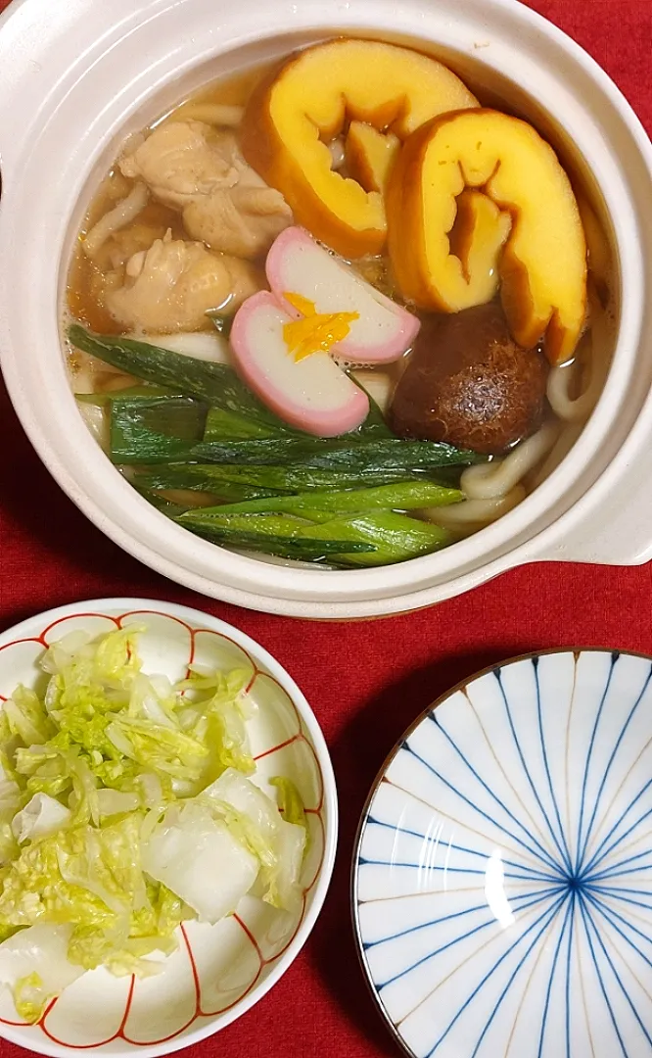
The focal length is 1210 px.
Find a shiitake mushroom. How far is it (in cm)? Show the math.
Pixel: (469, 384)
Edge pixels: (394, 397), (547, 371)
Size in the image = sqrt((547 - 394)^2 + (397 - 371)^2) = 155 px
True size ≈ 4.5 cm
Distance = focal length * true size / size in the image = 1210 * 4.5 / 155 = 35.1 cm
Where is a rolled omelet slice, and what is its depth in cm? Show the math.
Pixel: (476, 236)
Edge pixels: (421, 128), (573, 353)
Size in the image = sqrt((573 - 421)^2 + (353 - 128)^2) = 272 px
True size ≈ 7.7 cm
Distance = focal length * true size / size in the image = 1210 * 7.7 / 272 = 34.3 cm
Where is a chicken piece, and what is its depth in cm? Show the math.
Pixel: (209, 186)
Edge pixels: (148, 137), (275, 237)
Size in the image = sqrt((275 - 148)^2 + (237 - 137)^2) = 162 px
True size ≈ 4.7 cm
Distance = focal length * true size / size in the image = 1210 * 4.7 / 162 = 35.1 cm
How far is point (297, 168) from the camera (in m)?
0.342
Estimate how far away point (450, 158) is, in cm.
33.6
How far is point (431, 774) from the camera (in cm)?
36.2
